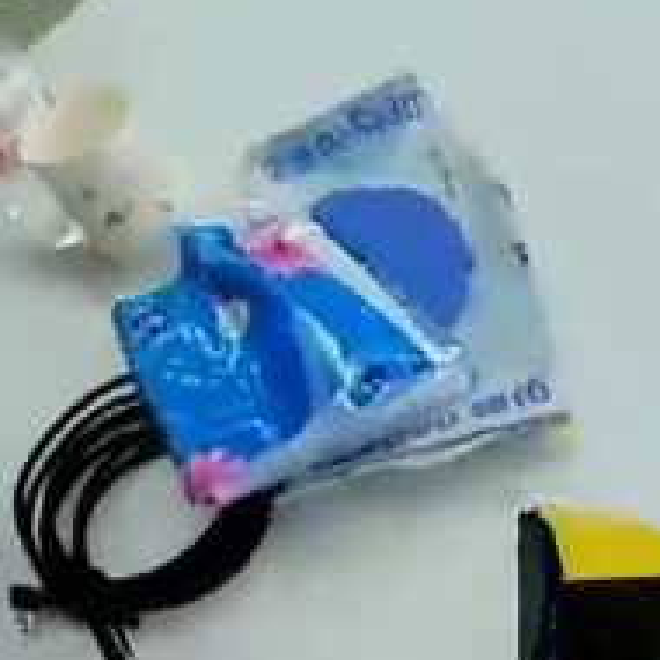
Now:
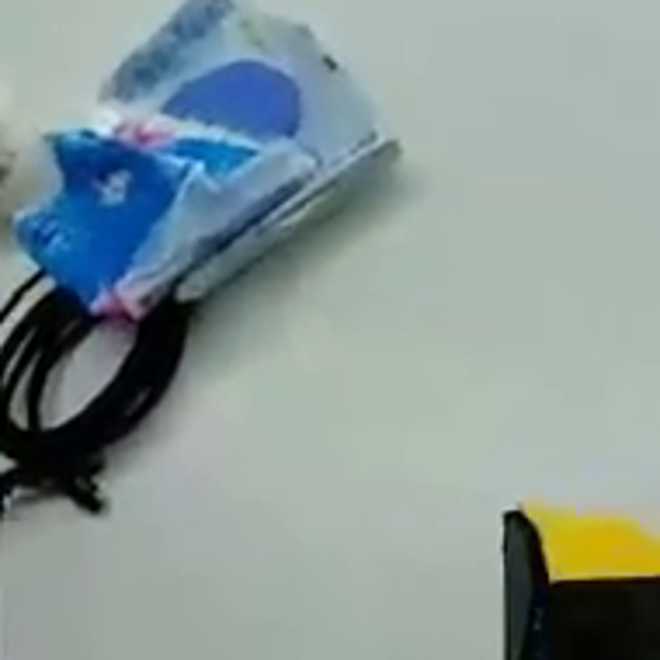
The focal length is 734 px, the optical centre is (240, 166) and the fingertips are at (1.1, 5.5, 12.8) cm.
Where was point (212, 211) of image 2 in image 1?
[344, 429]
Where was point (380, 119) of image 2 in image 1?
[557, 365]
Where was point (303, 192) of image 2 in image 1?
[449, 431]
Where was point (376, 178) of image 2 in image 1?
[534, 437]
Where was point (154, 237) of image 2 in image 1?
[265, 416]
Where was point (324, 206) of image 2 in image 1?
[468, 452]
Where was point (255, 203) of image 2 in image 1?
[391, 423]
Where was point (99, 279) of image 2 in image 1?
[192, 435]
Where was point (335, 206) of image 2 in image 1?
[479, 451]
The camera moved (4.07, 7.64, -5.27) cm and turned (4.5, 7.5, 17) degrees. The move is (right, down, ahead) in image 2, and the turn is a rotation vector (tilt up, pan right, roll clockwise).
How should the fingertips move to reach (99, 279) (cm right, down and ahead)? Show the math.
Match in image 1: (192, 435)
Lens distortion: significant, but it mostly cancels in the depth
Corrected for the turn = (192, 435) rotated by (-4.5, -7.5, -17) degrees = (186, 522)
Disparity in y = 522 - 279 = 243 px
Pixels from centre = 522 - 166 = 356 px
Depth = (focal length * move down - pixels from centre * move ahead) / disparity = (734 * 7.64 - 356 * (-5.27)) / 243 = (5607.76 - (-1876.12)) / 243 = 7483.88 / 243 = 30.8 cm
Right of the camera ≈ -6.1 cm
Down from the camera ≈ 4.9 cm
From the fingertips = (right, down, depth) - fingertips = (-6.1, 4.9, 30.8) - (1.1, 5.5, 12.8) = (-7.2, -0.6, 18.0) cm
Is that point where the fingertips would close? no
